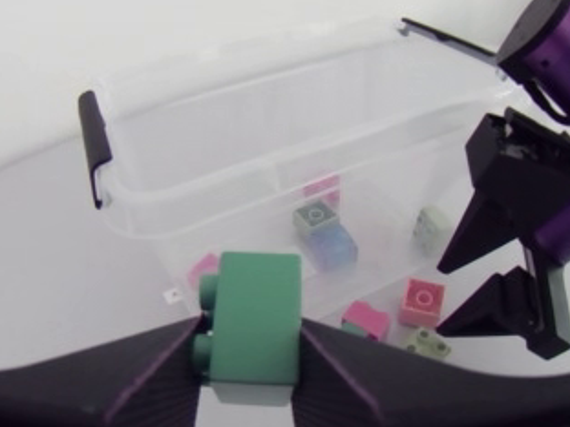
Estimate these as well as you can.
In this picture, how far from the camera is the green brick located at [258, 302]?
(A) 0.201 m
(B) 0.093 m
B

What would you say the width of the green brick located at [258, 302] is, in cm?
2.0 cm

